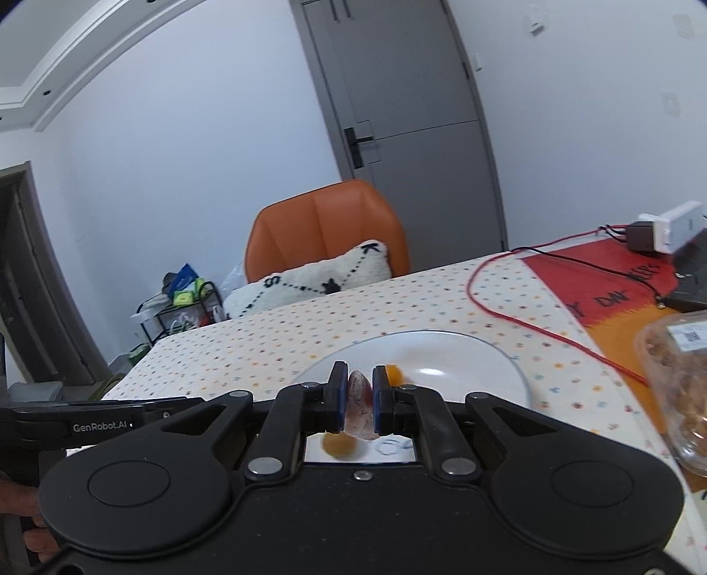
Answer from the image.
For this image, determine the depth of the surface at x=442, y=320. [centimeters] That's 39.9 cm.
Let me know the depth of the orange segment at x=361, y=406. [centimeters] The orange segment at x=361, y=406 sits about 11.4 cm away.
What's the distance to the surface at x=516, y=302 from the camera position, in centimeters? Approximately 38.1 cm.
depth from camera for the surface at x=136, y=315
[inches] 73.9 in, roughly.
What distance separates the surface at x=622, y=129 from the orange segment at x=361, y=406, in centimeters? Roughly 97.2 cm.
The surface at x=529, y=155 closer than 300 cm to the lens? yep
